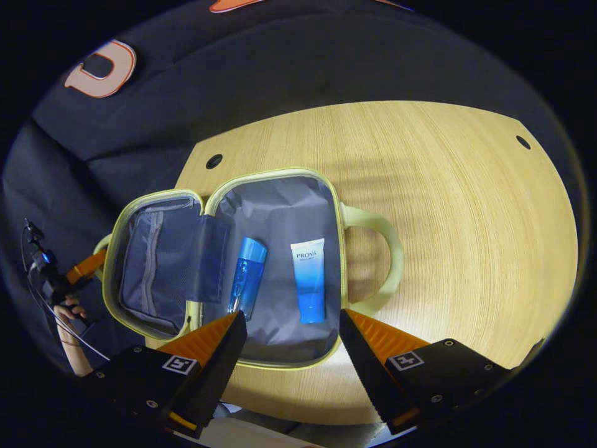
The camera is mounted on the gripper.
(1) What distance separates the tube @ x=310, y=280 from the camera, in cm? Leave out the unit.
Solution: 24.8
(2) Guess how far the open suitcase @ x=272, y=273 is from the lens. [cm] Leave out the unit.
Solution: 29.1
(3) Estimate the camera's range to the blue bottle @ x=247, y=277. [cm] Leave out the unit.
Solution: 27.3
(4) Report the depth value at the spot at pixel x=365, y=165. [cm] Leave out the unit.
Solution: 33.3
(5) depth of the spot at pixel x=392, y=126
[cm] Leave out the unit.
Solution: 35.2
(6) Along the viewing direction, how far away is the spot at pixel x=370, y=194, in cm? Leave out the unit.
Solution: 31.0
(7) If I drew a straight line from the spot at pixel x=365, y=165 to the blue bottle @ x=247, y=277, how long would it be, in cm? Leave out the unit.
Solution: 29.1
(8) the depth at the spot at pixel x=413, y=303, in cm? Leave out the unit.
Solution: 22.1
